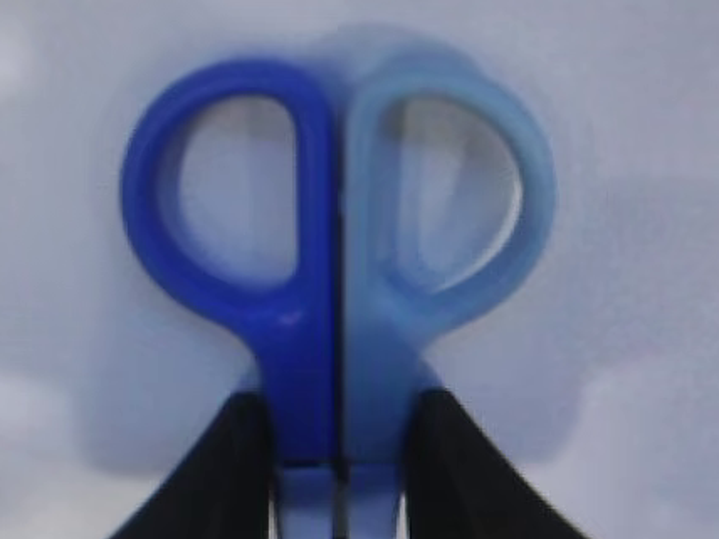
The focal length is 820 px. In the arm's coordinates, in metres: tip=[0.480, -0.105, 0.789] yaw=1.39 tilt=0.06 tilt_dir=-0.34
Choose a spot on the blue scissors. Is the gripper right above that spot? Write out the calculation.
Blue scissors: pixel (335, 267)
Where the gripper would land: (333, 416)
Error right in the image ≈ 0.000 m
Error up in the image ≈ 0.027 m
Image right, in the arm's axes = (cos(yaw), sin(yaw)) = (cos(1.39), sin(1.39)) = (0.180, 0.984)
Image up, in the arm's axes = (-sin(yaw), cos(yaw)) = (-0.984, 0.180)
Move = error right × image right + error up × image up = 0.000 × (0.180, 0.984) + 0.027 × (-0.984, 0.180) = (-0.027, 0.005) m
Goal = tip + move = (0.480, -0.105) + (-0.027, 0.005) = (0.453, -0.100) m
Distance to move = √((-0.027)² + 0.005²) = 0.027 m
Lined up (within 0.02 m)? 0.027 ≥ 0.02, so no
